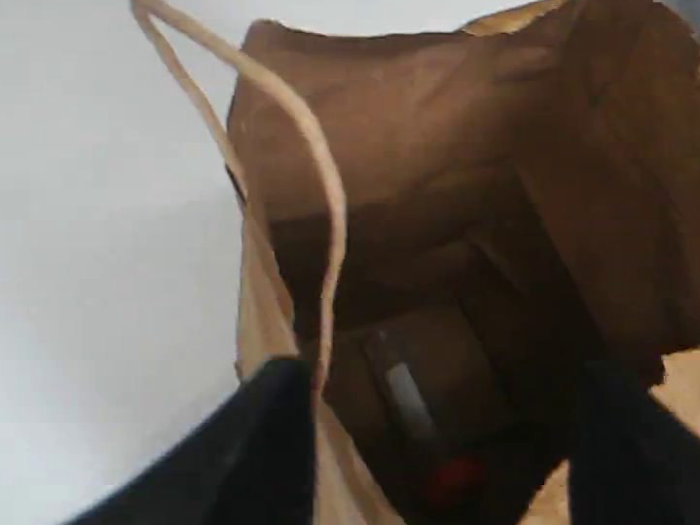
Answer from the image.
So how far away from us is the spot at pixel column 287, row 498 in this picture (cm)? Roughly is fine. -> 10 cm.
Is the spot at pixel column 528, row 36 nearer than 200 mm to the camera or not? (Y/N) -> N.
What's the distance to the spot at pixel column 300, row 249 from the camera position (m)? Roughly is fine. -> 0.44 m.
